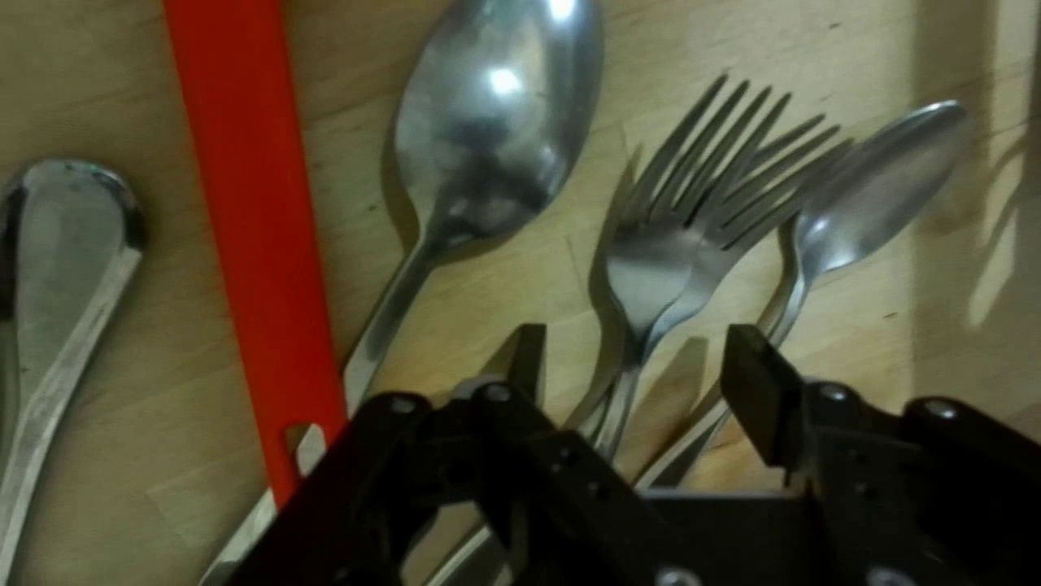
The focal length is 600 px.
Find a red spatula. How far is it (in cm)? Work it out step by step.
Pixel: (251, 203)
Edges: (218, 254), (316, 234)
Size in pixels = sqrt((316 - 218)**2 + (254 - 234)**2) = 100 px
Real size ~ 2.0 cm
Distance from the camera = focal length * real size / size in pixels = 600 * 2.0 / 100 = 12.0 cm
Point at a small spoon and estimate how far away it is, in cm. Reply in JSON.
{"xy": [887, 187], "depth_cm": 15.9}
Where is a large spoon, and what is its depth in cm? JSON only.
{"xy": [496, 123], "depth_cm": 12.9}
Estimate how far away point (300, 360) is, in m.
0.14
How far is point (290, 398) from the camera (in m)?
0.14
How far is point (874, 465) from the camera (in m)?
0.09
